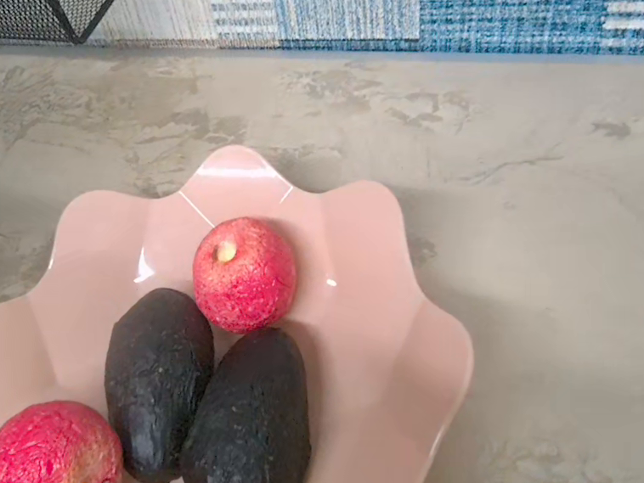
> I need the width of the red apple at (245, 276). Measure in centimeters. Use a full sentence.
A grasp on the red apple at (245, 276) requires a jaw opening of about 5.3 cm.
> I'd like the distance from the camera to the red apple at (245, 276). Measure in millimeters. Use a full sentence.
From where the picture was taken, the red apple at (245, 276) is about 287 mm away.
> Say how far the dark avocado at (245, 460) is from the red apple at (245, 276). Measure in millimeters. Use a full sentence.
The straight-line distance between the dark avocado at (245, 460) and the red apple at (245, 276) is 84 mm.
